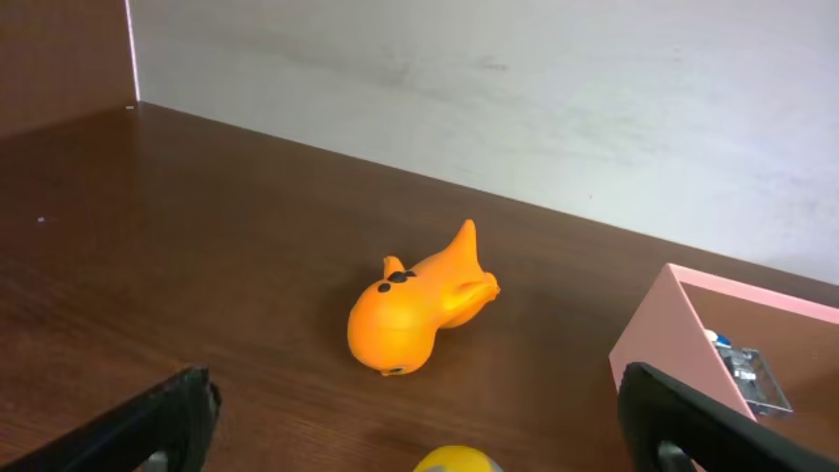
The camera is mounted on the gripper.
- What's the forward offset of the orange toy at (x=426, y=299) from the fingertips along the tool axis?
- Approx. 17.8 cm.
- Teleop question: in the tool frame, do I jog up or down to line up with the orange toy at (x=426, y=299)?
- Down.
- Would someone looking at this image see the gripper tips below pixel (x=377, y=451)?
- No.
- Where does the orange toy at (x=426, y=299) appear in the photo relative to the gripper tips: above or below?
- Above.
